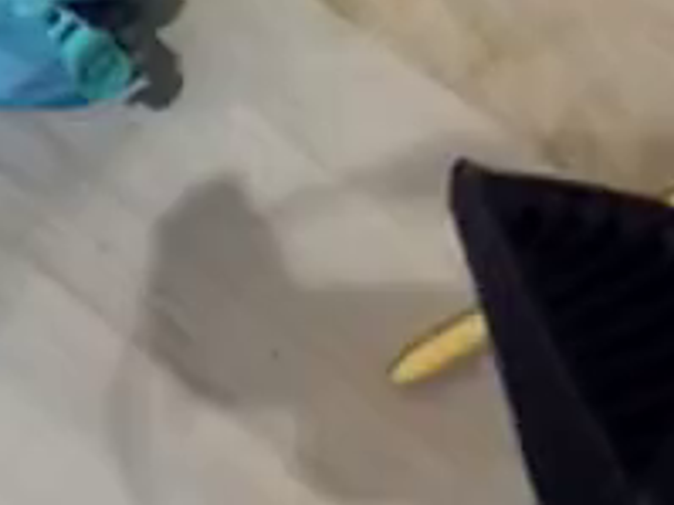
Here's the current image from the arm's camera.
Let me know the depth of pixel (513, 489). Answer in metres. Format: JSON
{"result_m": 0.445}
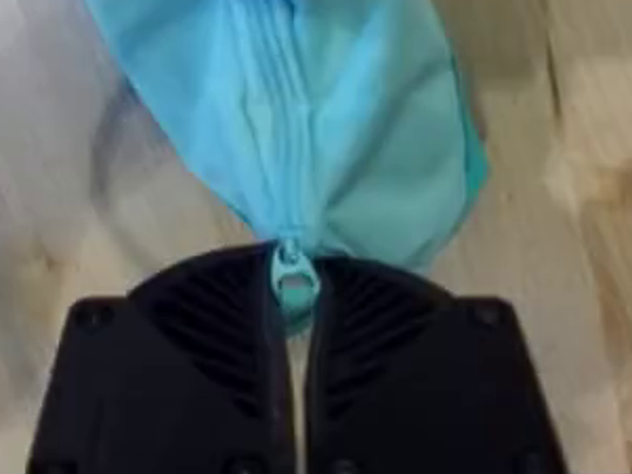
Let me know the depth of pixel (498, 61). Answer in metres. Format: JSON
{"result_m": 0.271}
